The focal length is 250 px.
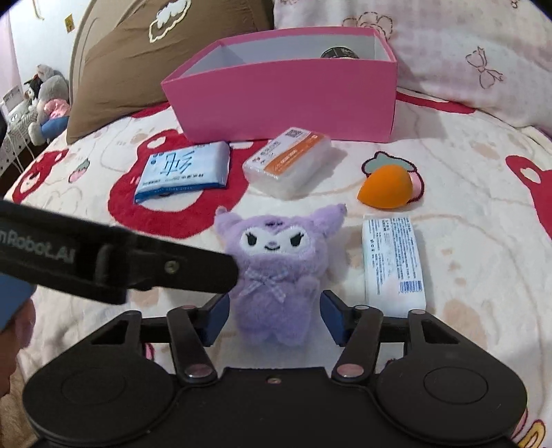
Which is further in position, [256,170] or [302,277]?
[256,170]

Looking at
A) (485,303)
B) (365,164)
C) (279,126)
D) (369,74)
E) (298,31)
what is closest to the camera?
(485,303)

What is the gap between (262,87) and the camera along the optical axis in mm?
255

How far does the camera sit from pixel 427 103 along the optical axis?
1.037 ft

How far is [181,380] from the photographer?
0.174ft

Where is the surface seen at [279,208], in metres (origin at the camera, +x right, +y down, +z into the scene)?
(0.006, -0.029, 0.250)

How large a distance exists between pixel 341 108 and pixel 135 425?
1.005ft

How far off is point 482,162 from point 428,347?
301 millimetres

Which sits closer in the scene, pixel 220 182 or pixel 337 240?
pixel 337 240

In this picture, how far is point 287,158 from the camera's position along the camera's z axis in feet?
0.818

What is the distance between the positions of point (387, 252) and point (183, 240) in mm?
187

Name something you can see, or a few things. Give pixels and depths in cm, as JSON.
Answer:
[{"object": "orange sponge", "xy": [385, 187], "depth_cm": 20.8}, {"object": "pink box", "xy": [286, 92], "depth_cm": 25.6}, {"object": "purple plush doll", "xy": [276, 261], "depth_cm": 17.0}, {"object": "orange label", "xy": [286, 161], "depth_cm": 24.7}, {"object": "blue tissue pack", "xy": [184, 170], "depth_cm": 29.1}, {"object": "white packet", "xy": [393, 261], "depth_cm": 16.7}]

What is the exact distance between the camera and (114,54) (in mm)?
461

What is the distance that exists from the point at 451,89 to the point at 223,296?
467 millimetres

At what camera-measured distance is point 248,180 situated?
0.907 feet

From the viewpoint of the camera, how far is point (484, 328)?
0.134 metres

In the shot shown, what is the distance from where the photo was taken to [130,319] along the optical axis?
79mm

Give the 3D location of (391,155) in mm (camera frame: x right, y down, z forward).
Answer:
(137, -96, 263)
